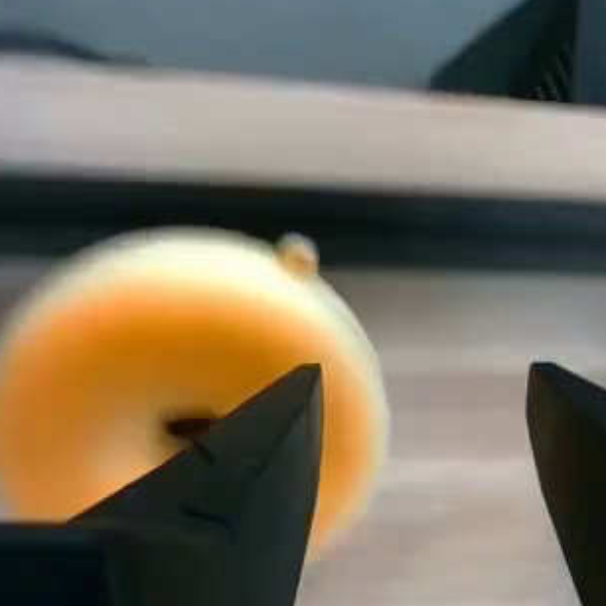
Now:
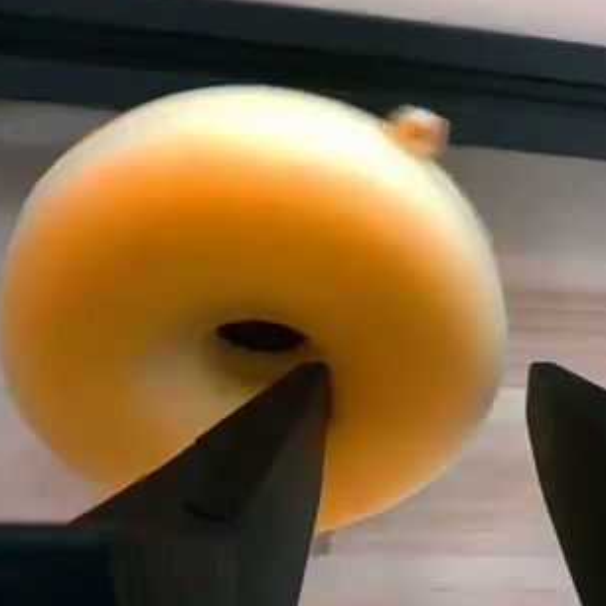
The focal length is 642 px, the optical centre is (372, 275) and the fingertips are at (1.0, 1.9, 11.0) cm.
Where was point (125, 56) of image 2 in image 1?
[71, 224]
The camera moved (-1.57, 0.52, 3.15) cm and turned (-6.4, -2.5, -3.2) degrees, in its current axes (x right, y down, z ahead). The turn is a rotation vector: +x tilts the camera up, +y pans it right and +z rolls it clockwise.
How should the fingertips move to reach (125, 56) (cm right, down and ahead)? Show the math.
In image 1: (71, 224)
Lens distortion: small
Without the rotation = (71, 224) rotated by (6.4, 2.5, 3.2) degrees = (105, 137)
Shift in y = 137 - 56 = 81 px
Pixels from centre = 137 - 275 = -138 px
Depth = (focal length * move down - pixels from centre * move ahead) / shift = (642 * 0.52 - (-138) * 3.15) / 81 = (333.84 - (-434.7)) / 81 = 768.54 / 81 = 9.5 cm
Right of the camera = (x - centre x) * depth / focal length = (125 - 372) * 9.5 / 642 = -3.7 cm
Down from the camera = (y - centre y) * depth / focal length = (56 - 275) * 9.5 / 642 = -3.2 cm
From the fingertips = (right, down, depth) - fingertips = (-3.7, -3.2, 9.5) - (1.0, 1.9, 11.0) = (-4.7, -5.1, -1.5) cm
Would closing now pinch that exact spot? no
